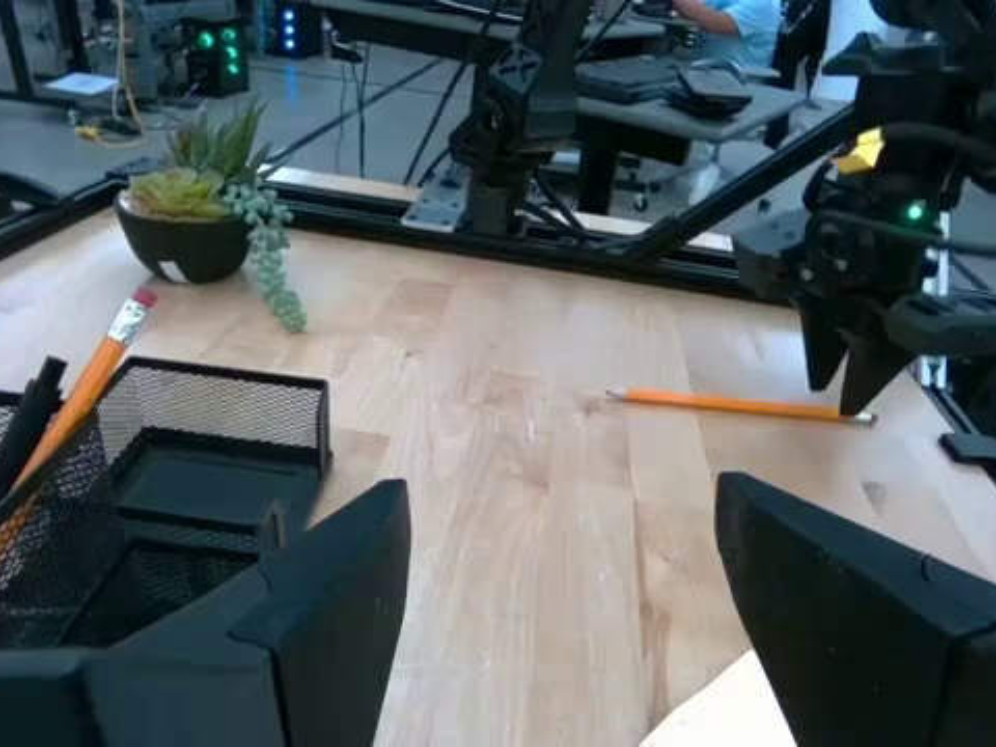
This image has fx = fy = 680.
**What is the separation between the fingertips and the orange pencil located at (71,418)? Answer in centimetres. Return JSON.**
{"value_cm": 18.2}

